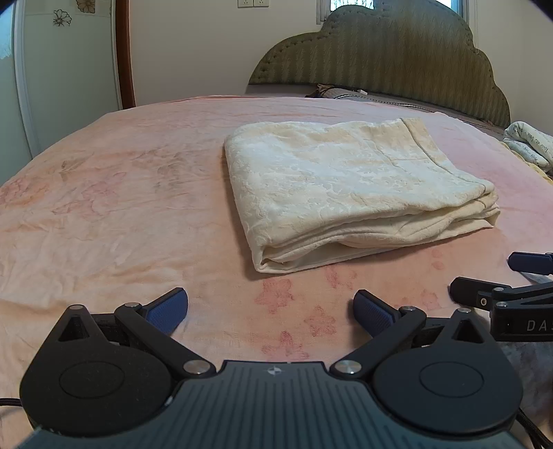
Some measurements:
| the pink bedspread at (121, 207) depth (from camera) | 20.6 cm |
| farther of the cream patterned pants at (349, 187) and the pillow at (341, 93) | the pillow |
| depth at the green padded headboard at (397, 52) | 110.5 cm |
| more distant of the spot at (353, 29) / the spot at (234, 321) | the spot at (353, 29) |
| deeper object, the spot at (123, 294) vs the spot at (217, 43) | the spot at (217, 43) |
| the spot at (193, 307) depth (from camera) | 13.3 cm |
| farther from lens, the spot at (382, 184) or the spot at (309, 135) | the spot at (309, 135) |
